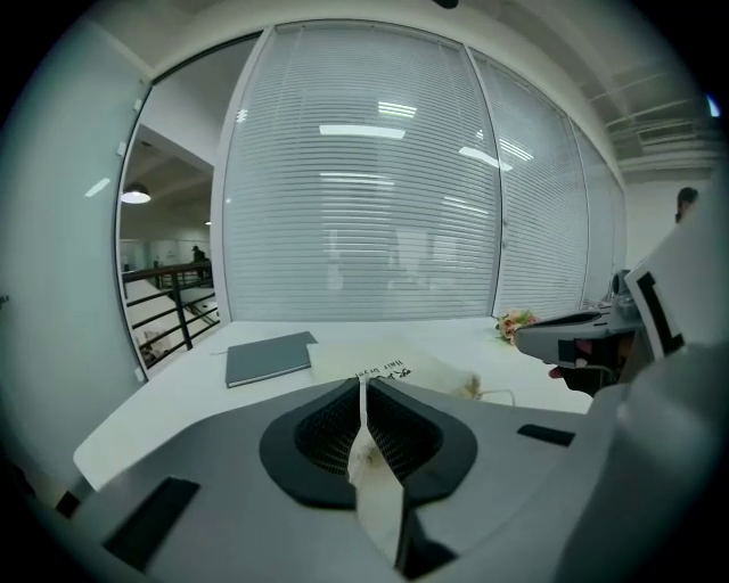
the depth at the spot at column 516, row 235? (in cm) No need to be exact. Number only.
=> 59
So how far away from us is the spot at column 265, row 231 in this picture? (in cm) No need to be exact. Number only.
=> 52
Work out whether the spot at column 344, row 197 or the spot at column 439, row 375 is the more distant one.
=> spot at column 344, row 197
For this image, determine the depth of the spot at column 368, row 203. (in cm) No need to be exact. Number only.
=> 53
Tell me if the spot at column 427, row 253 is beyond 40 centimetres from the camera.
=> Yes.
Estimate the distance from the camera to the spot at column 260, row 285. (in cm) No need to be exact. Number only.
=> 55
